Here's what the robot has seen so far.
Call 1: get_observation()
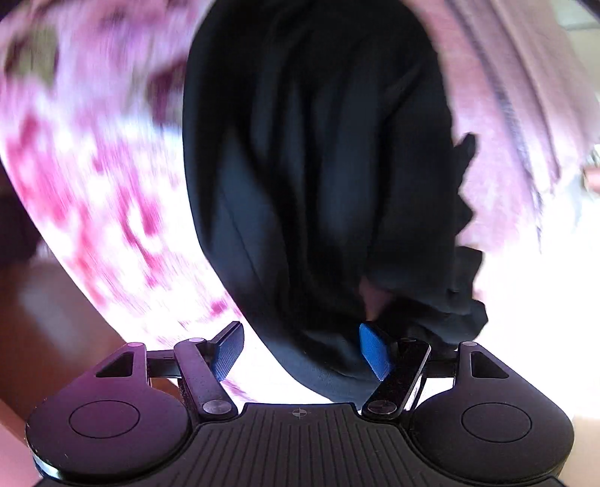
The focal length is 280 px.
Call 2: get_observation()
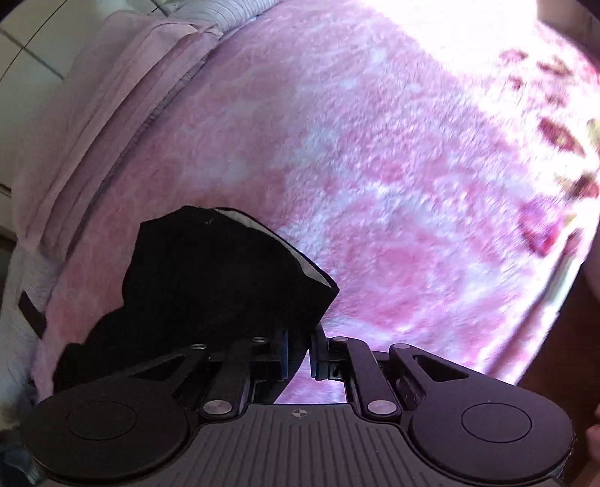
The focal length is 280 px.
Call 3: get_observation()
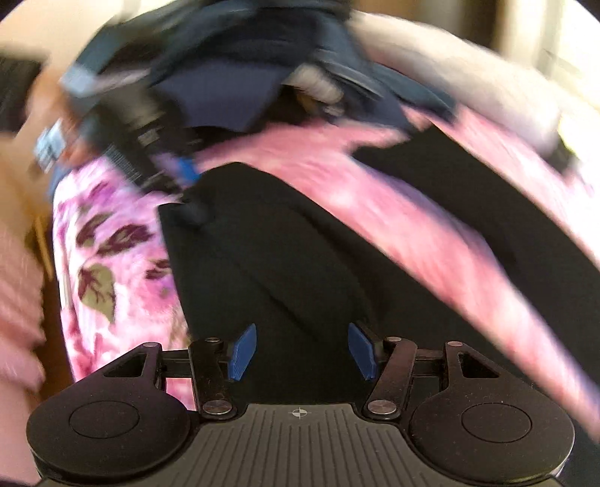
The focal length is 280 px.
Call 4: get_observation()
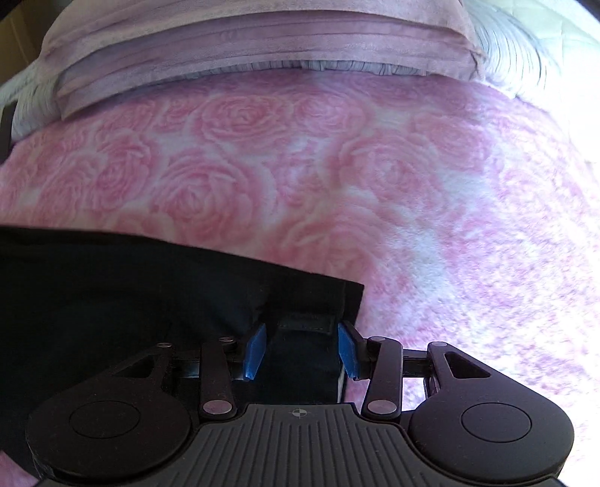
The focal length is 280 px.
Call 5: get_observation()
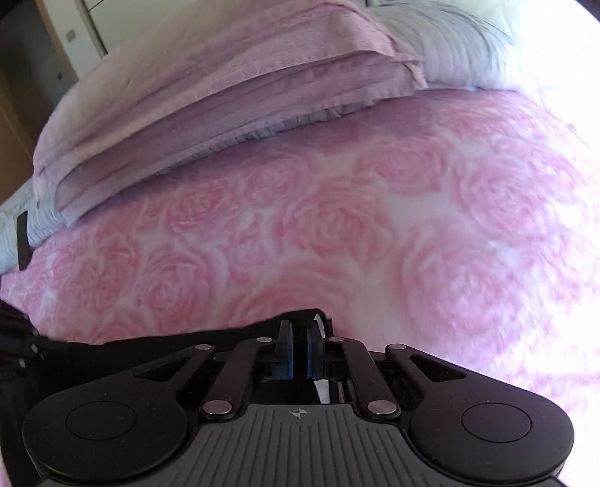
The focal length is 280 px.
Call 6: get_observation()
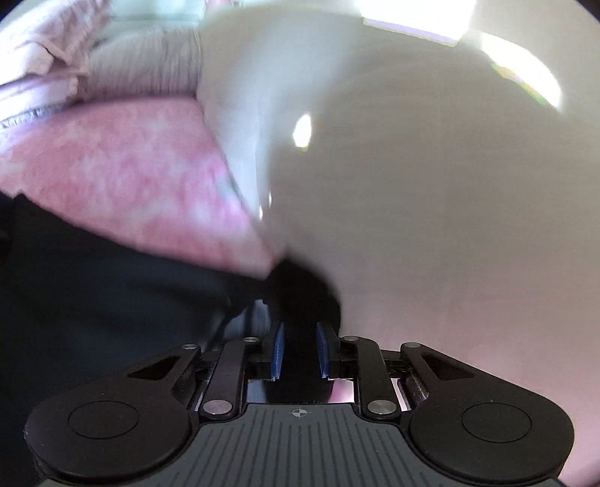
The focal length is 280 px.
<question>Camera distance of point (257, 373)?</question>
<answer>about 90 millimeters</answer>
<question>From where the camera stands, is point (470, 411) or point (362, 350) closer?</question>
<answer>point (470, 411)</answer>
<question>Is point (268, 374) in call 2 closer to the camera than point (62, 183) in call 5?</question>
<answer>yes</answer>
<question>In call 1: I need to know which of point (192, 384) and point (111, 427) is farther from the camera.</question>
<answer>point (192, 384)</answer>
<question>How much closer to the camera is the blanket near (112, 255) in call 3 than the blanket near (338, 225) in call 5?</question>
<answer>64 millimeters</answer>
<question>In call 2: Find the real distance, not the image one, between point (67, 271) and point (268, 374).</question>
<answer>about 790 millimeters</answer>
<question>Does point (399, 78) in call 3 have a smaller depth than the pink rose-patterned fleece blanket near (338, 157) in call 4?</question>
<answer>no</answer>
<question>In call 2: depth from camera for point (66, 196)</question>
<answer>about 561 millimeters</answer>
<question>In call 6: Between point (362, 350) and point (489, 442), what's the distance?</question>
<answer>about 54 millimeters</answer>
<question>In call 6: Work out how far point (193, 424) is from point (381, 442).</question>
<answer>about 40 millimeters</answer>
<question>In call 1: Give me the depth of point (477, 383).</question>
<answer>about 55 millimeters</answer>
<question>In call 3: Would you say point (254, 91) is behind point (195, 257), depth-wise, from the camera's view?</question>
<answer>yes</answer>
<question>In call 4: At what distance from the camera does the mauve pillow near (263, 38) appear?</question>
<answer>about 334 millimeters</answer>
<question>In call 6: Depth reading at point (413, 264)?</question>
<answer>about 156 millimeters</answer>
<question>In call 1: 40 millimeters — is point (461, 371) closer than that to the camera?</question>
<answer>no</answer>
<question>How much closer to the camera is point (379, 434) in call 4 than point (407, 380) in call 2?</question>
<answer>20 millimeters</answer>
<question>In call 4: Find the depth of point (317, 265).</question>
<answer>about 245 millimeters</answer>
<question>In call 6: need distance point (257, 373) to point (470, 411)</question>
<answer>about 68 millimeters</answer>
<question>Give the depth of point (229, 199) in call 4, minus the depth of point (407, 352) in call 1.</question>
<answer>197 millimeters</answer>
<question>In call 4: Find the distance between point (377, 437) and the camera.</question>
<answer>about 47 millimeters</answer>
